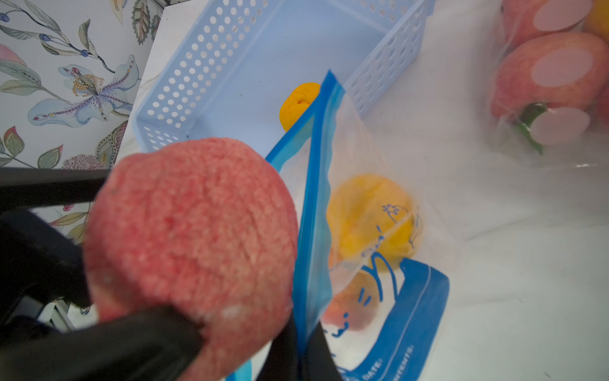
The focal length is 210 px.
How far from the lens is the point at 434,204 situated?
20.7cm

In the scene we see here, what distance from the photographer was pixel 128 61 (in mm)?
527

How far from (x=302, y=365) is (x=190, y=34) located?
0.364 meters

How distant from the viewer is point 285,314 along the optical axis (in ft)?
0.231

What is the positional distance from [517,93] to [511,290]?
145 millimetres

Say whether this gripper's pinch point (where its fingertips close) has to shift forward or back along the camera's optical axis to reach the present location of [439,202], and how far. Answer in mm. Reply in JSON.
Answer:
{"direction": "forward", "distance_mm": 110}

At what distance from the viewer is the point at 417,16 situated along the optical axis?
17.4 centimetres

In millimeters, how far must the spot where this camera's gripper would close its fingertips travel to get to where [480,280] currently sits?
183

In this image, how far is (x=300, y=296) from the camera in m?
0.072

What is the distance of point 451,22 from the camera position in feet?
0.741

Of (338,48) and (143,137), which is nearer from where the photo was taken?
(338,48)

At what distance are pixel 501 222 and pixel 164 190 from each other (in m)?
0.249

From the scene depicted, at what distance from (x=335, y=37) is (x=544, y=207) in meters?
0.274

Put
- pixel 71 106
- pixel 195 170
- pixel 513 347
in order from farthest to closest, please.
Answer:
1. pixel 71 106
2. pixel 513 347
3. pixel 195 170

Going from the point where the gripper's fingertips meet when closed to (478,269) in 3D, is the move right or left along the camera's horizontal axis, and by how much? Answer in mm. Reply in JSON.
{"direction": "right", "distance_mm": 157}

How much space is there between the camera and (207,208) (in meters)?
0.061

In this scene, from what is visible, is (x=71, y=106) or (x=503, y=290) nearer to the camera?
(x=503, y=290)

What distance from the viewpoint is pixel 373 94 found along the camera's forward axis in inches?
8.61

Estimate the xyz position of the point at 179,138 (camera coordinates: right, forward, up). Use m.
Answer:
(-0.204, 0.369, 0.071)

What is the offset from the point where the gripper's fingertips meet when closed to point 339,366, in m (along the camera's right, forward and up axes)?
(0.040, 0.110, -0.115)

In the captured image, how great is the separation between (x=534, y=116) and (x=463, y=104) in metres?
0.068

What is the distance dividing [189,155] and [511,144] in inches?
10.08

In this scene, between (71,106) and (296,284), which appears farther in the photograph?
(71,106)

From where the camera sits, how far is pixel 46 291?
0.086 metres

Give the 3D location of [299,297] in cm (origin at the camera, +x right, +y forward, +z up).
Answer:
(0.1, 7.2, -3.6)

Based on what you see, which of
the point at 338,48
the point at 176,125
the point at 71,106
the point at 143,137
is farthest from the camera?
the point at 71,106

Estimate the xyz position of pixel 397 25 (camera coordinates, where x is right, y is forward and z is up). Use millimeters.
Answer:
(79, 168, 116)
